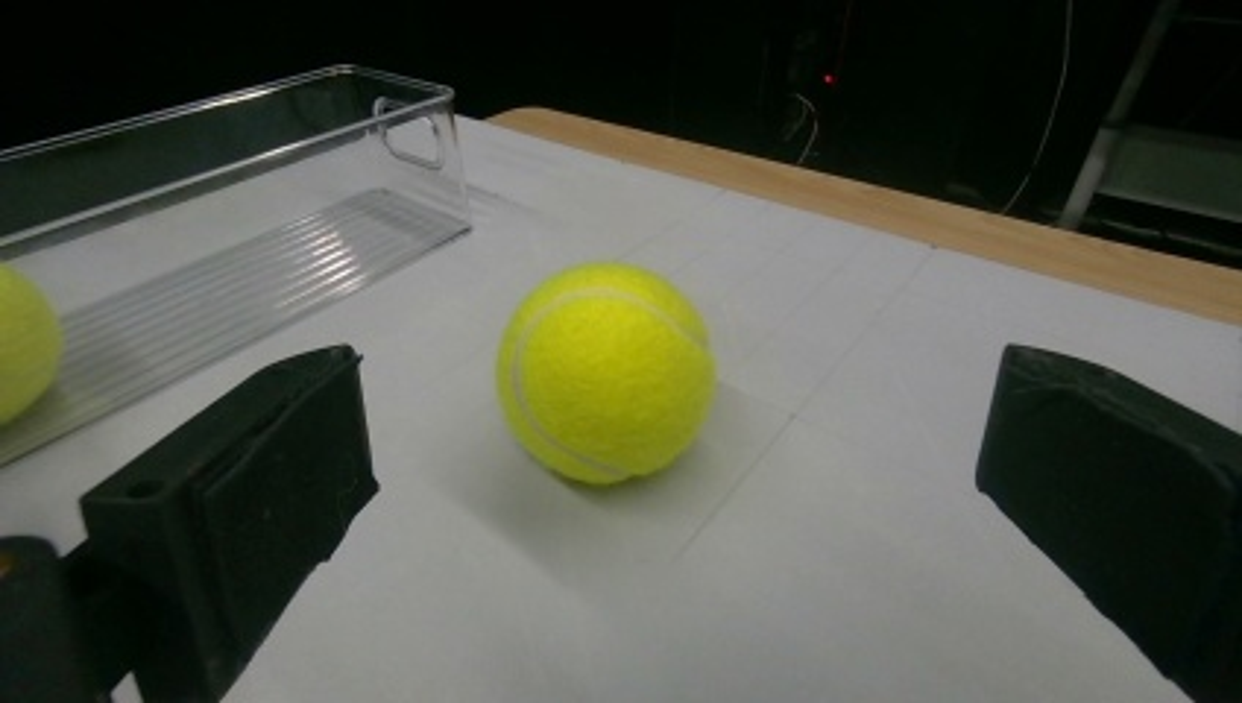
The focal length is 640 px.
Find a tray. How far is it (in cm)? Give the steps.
Pixel: (265, 221)
Opposite edges: (48, 295), (463, 189)
Size in pixels = √((463 − 48)² + (295 − 189)²) = 428 px
Actual size ≈ 17.2 cm
Distance = focal length × actual size ÷ size in pixels = 640 × 17.2 ÷ 428 = 25.7 cm
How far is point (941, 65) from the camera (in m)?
1.36
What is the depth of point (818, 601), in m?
0.17
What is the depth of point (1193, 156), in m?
1.19
